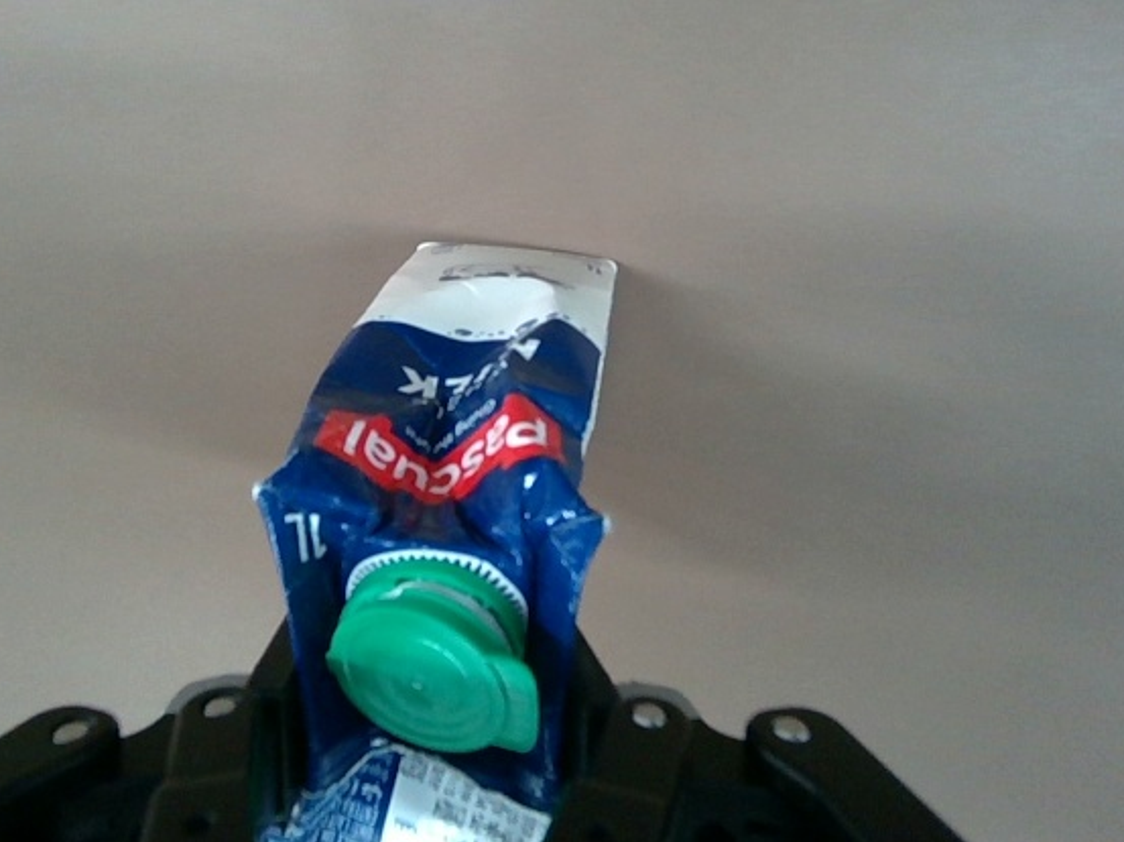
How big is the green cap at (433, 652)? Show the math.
Real size ≈ 3.1 cm
Opposite edges: (328, 652), (521, 652)
Size in the image = 521 - 328 = 193 px
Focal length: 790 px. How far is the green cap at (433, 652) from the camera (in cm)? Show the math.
Distance from the camera = focal length · real size / size in the image = 790 · 3.1 / 193 = 12.7 cm
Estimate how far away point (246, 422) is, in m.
0.345
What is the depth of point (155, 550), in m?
0.377
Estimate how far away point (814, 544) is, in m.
0.324
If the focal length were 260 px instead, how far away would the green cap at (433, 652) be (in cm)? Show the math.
Distance from the camera = focal length · real size / size in the image = 260 · 3.1 / 193 = 4.2 cm
